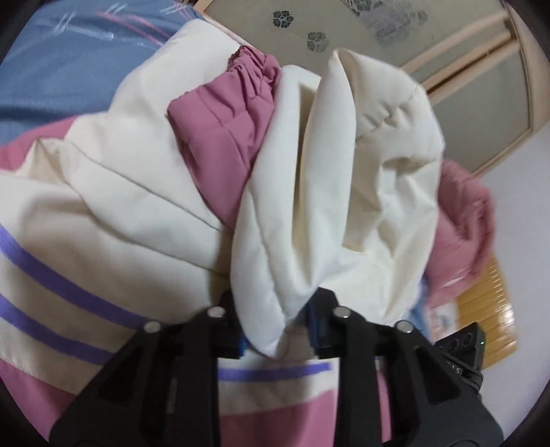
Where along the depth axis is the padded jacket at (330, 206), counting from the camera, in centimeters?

about 9.0 cm

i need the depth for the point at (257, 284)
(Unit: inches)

about 3.1 in

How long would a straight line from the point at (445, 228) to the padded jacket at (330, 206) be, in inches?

about 35.3 in

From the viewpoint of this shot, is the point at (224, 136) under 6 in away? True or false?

true

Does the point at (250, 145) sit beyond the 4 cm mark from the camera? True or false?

true

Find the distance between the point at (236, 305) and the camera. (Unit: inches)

about 3.1 in

